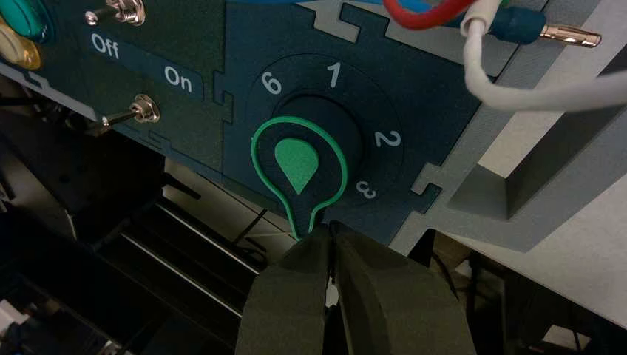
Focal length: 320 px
Input: The surface at (189,325) farther than the surface at (146,25) by? In millimeters, please. Answer in JSON.
Output: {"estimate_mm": 178}
Input: What distance separates the surface at (130,243) from the camera? In millimeters, please. Answer in JSON.
Output: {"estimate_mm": 338}
Input: How far into the scene is the surface at (562,106), counting from the camera? In millimeters, please. Answer in JSON.
Output: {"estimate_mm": 35}
Input: Now find how far the surface at (217,22) is from the surface at (232,325). In millimeters, please. Answer in JSON.
Output: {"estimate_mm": 297}
Input: Camera-to-surface at (232,46) range? In millimeters, please. Answer in JSON.
Output: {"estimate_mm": 128}
Input: nearer the camera? the surface at (232,325) or the surface at (217,22)
Answer in JSON.
Output: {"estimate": "surface at (217,22)"}
Input: Any idea how far the surface at (130,243) is from the surface at (562,106)? In millimeters, please. Answer in JSON.
Output: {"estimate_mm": 386}
Input: Distance, the surface at (146,25) to the surface at (189,325)? In millimeters, please. Answer in JSON.
Output: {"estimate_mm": 288}
